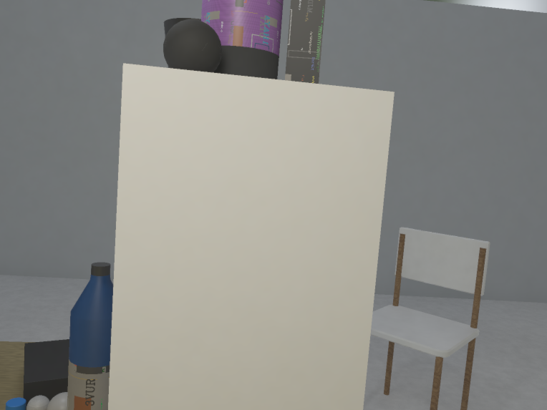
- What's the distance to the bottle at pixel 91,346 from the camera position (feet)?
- 2.6 feet
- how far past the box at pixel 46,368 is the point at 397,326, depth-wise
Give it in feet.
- 3.8 feet
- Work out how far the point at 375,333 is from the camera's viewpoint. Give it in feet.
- 6.9 feet
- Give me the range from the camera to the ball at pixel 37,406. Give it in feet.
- 2.9 feet
